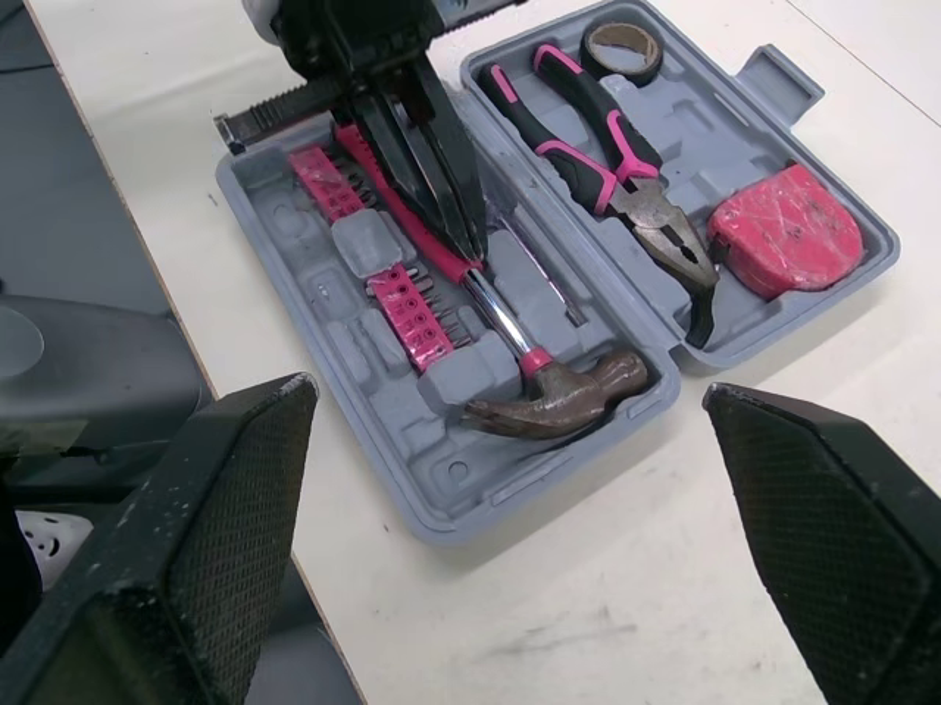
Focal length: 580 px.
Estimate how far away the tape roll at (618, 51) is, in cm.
30.4
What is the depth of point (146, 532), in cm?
5.8
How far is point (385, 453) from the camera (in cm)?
21.0
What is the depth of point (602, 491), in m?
0.221
